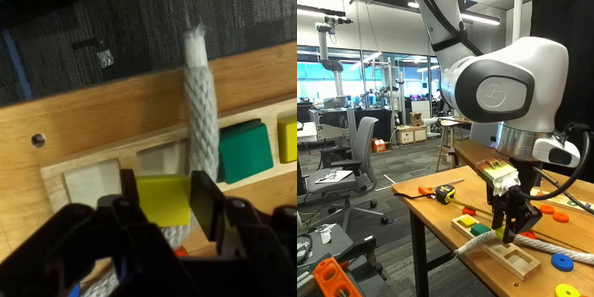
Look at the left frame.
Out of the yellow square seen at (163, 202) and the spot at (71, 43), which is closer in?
the yellow square seen at (163, 202)
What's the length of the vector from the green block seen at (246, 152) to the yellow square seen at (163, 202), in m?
0.072 meters
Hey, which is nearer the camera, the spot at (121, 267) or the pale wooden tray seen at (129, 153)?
the spot at (121, 267)
